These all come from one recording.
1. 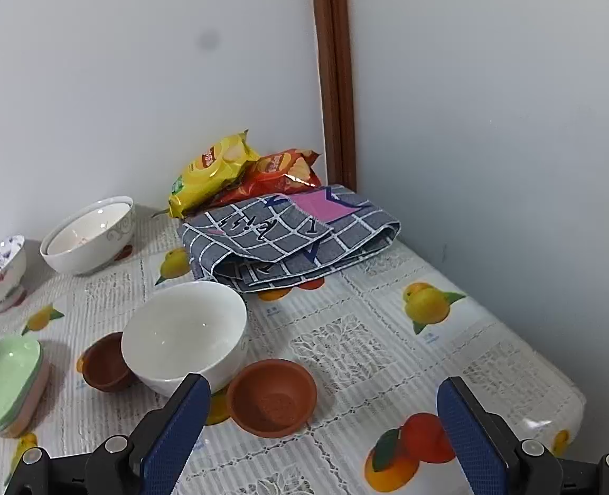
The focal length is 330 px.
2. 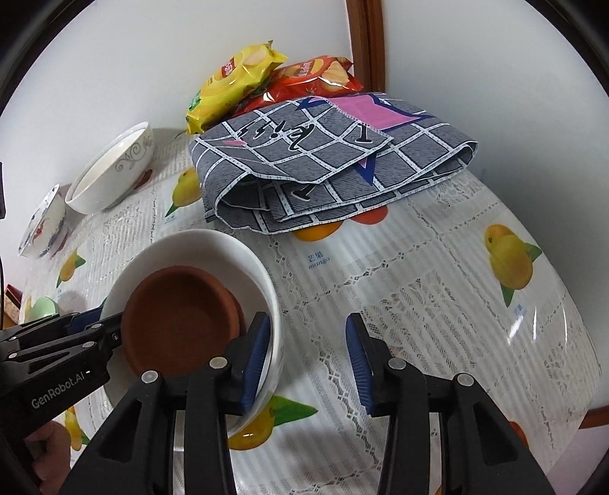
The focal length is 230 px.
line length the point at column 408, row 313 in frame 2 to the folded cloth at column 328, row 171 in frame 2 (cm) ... 12.4
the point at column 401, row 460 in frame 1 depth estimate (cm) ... 20.1
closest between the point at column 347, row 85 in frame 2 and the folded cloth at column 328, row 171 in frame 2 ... folded cloth at column 328, row 171 in frame 2
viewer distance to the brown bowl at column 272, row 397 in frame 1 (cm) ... 25.2
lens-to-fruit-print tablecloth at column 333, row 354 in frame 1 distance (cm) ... 29.4
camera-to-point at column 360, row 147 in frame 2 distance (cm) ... 19.4
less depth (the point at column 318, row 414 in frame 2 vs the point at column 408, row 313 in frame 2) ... point at column 318, row 414 in frame 2
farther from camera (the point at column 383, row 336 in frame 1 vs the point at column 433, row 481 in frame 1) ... point at column 383, row 336 in frame 1
